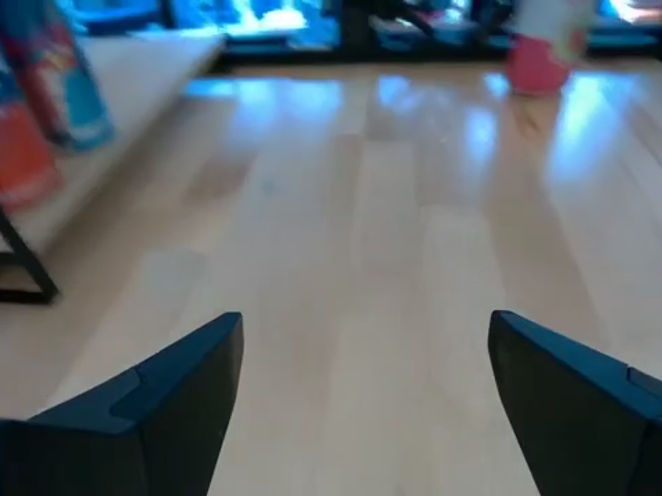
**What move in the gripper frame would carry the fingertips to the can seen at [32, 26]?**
Left by 18.4cm, up by 9.3cm, forward by 20.2cm.

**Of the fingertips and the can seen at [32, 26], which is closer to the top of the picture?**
The can seen at [32, 26].

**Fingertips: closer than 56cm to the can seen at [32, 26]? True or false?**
True.

